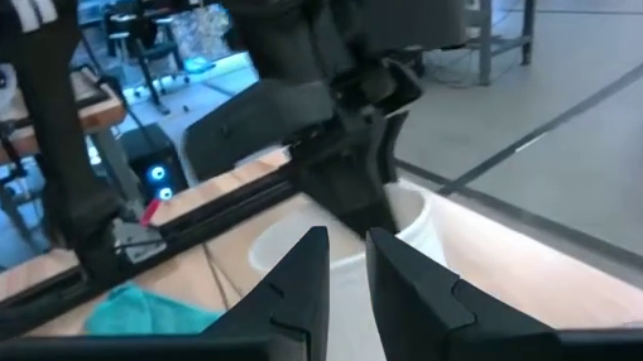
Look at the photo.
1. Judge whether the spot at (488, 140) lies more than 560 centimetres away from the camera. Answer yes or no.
No.
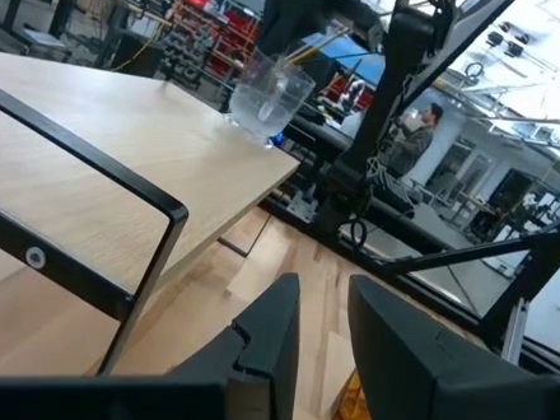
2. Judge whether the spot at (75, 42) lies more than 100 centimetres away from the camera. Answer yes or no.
Yes.
